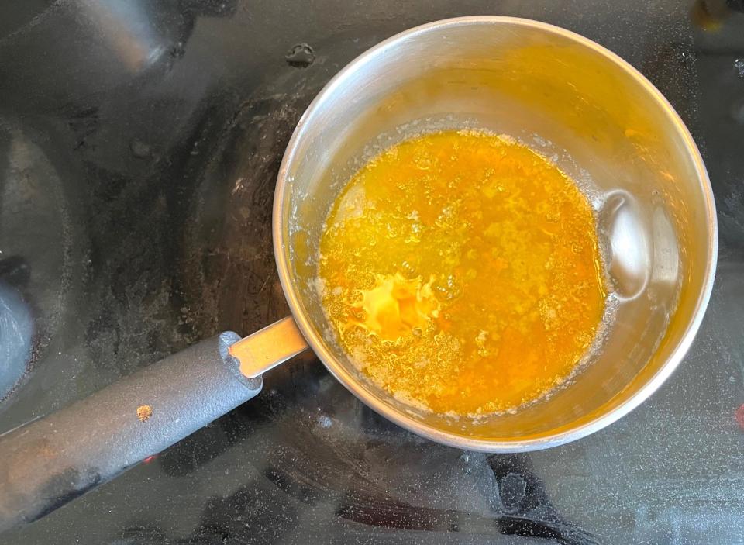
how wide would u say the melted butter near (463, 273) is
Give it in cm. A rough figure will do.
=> 13 cm.
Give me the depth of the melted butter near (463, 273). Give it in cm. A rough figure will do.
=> 33 cm.
